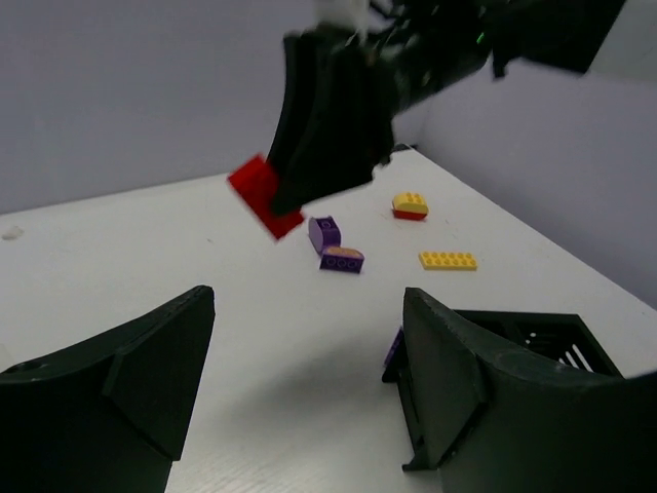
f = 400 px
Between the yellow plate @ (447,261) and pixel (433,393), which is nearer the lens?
Pixel (433,393)
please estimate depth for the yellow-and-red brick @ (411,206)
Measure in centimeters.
73.3 cm
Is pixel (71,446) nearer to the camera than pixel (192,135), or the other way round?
Pixel (71,446)
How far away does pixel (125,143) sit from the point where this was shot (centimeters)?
62.3 cm
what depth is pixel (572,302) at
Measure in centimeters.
65.2 cm
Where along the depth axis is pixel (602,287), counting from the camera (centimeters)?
69.8 cm
